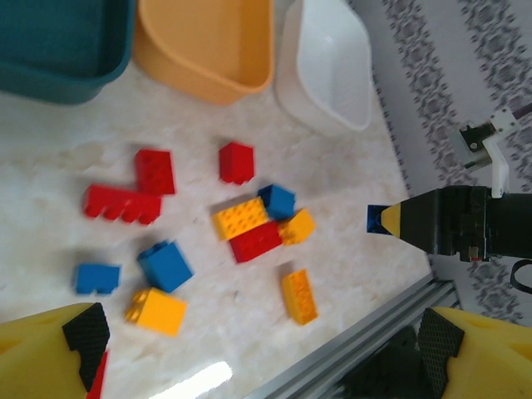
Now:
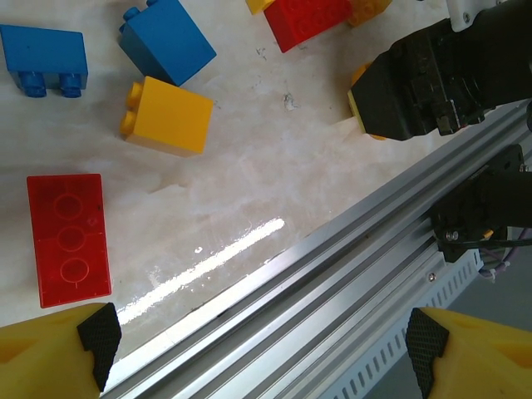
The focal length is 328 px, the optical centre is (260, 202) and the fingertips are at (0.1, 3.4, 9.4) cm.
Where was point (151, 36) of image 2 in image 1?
[158, 266]
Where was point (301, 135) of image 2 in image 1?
[243, 319]
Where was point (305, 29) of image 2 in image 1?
[251, 254]
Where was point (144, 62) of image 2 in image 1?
[150, 275]
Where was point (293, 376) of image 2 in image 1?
out of view
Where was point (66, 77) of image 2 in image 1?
[105, 289]
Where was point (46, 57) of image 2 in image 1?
[98, 280]
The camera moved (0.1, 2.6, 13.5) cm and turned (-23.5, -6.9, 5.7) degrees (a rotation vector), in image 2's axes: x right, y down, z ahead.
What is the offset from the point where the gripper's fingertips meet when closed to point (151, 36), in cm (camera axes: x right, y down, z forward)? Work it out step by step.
Match in image 1: (158, 266)
Lens distortion: small
With the camera's turn undone = (158, 266) rotated by (23.5, 6.9, -5.7) degrees = (200, 137)
Disparity in y = 137 - 36 = 101 px
Pixels from centre = 137 - 202 = -65 px
Depth = (focal length * move down - pixels from centre * move ahead) / disparity = (328 * 2.6 - (-65) * 13.5) / 101 = (852.8 - (-877.5)) / 101 = 1730.3 / 101 = 17.1 cm
Right of the camera = (x - centre x) * depth / focal length = (151 - 260) * 17.1 / 328 = -5.7 cm
Down from the camera = (y - centre y) * depth / focal length = (36 - 202) * 17.1 / 328 = -8.7 cm
From the fingertips = (right, down, depth) - fingertips = (-5.7, -8.7, 17.1) - (0.1, 3.4, 9.4) = (-5.8, -12.1, 7.7) cm
Would the fingertips close on that exact spot? no
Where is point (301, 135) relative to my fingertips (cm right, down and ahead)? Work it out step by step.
Match in image 1: (243, 319)
Lens distortion: small
With the camera's turn undone = (243, 319) rotated by (23.5, 6.9, -5.7) degrees = (287, 179)
Disparity in y = 179 - 135 = 44 px
Pixels from centre = 179 - 202 = -23 px
Depth = (focal length * move down - pixels from centre * move ahead) / disparity = (328 * 2.6 - (-23) * 13.5) / 44 = (852.8 - (-310.5)) / 44 = 1163.3 / 44 = 26.4 cm
Right of the camera = (x - centre x) * depth / focal length = (301 - 260) * 26.4 / 328 = 3.3 cm
Down from the camera = (y - centre y) * depth / focal length = (135 - 202) * 26.4 / 328 = -5.4 cm
From the fingertips = (right, down, depth) - fingertips = (3.3, -5.4, 26.4) - (0.1, 3.4, 9.4) = (3.2, -8.8, 17.0) cm
Would the fingertips close on that exact spot? no
